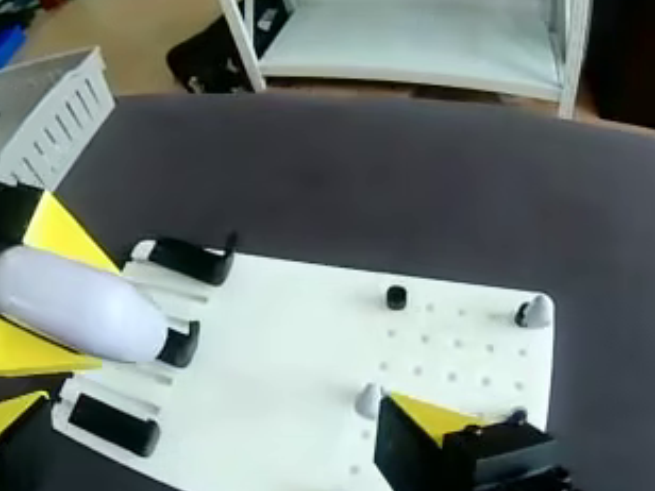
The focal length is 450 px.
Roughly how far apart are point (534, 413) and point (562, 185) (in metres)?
0.17

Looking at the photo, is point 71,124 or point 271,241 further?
point 71,124

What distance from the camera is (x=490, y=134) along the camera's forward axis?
348mm

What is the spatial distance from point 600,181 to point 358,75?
51.46 inches

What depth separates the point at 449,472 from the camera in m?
0.08

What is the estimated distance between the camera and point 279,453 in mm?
224

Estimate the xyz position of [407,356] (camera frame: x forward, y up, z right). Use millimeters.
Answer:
(248, -62, 47)

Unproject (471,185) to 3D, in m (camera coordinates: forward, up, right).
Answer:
(0.320, 0.043, 0.107)

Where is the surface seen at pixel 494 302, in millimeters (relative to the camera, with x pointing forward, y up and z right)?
(259, -34, 102)

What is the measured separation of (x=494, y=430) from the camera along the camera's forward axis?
0.08 meters

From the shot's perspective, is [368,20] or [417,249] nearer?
[417,249]

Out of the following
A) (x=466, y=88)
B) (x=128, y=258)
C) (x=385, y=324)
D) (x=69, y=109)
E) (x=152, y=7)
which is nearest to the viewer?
(x=385, y=324)

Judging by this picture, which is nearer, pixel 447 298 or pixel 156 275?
pixel 447 298

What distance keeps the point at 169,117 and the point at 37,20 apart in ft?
14.18

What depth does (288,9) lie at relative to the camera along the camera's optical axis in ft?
5.89

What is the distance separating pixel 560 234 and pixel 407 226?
11.1 centimetres

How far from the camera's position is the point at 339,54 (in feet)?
5.02

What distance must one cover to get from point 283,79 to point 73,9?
9.330 ft

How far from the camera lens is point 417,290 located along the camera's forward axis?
0.889ft

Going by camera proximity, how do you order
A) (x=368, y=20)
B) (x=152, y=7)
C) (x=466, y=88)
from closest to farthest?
(x=466, y=88)
(x=368, y=20)
(x=152, y=7)

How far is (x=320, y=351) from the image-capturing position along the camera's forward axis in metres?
0.26

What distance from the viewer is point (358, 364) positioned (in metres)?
0.25

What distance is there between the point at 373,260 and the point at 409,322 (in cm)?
5.3
